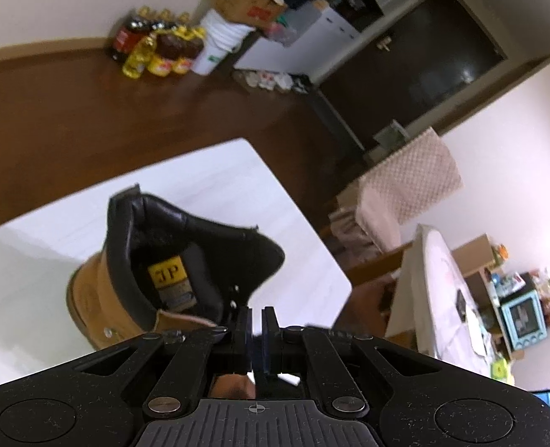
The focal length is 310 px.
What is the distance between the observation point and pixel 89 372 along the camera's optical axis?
6.4 cm

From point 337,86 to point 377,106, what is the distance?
52.1cm

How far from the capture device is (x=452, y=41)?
2543mm

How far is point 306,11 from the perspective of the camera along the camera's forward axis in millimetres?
2035

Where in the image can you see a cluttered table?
(442, 289)

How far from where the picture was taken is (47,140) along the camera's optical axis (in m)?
0.98

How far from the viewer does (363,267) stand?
4.557 ft

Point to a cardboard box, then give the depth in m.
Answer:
(247, 0), 1.524 m

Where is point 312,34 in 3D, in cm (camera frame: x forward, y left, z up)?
(233.1, -34.0, 163.3)

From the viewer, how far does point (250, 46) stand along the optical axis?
2.03 meters

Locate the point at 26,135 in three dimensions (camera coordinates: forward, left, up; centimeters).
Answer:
(91.5, 97.3, 36.8)

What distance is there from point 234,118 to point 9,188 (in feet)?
4.79

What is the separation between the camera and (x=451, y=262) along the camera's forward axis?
1169mm

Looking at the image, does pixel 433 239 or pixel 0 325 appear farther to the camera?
pixel 433 239

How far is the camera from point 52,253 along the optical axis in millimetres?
280

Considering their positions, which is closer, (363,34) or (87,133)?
(87,133)

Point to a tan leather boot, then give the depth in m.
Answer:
(101,292), 0.210 m

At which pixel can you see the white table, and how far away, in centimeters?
(213, 180), 54.2 centimeters

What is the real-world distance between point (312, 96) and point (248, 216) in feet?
10.36

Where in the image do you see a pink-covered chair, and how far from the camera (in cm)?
[414,180], 170.5 cm

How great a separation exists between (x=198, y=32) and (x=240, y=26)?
1.012 ft

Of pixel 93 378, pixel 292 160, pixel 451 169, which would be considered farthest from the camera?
pixel 292 160
